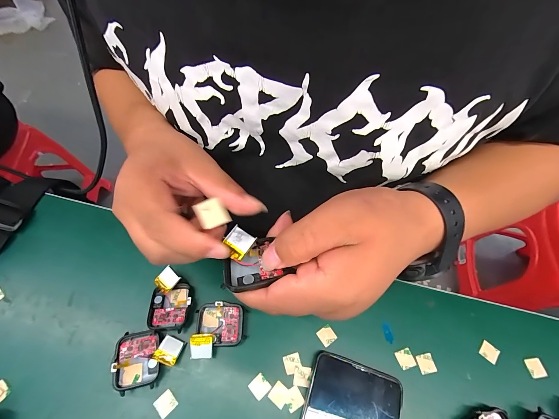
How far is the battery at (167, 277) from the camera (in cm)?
26.3
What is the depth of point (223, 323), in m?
0.245
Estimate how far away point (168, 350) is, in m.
0.235
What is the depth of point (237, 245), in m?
0.183
